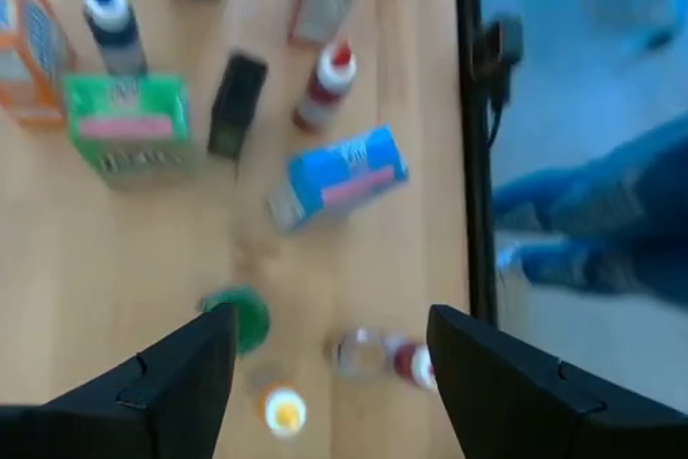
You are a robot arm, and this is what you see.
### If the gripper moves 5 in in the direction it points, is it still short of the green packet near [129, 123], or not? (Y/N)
Y

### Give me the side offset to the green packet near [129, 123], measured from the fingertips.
Left: 4.2 in

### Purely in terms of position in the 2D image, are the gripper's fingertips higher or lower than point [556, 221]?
Lower

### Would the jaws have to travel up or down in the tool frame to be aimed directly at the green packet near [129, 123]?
Up

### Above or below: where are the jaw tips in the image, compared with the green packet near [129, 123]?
Below

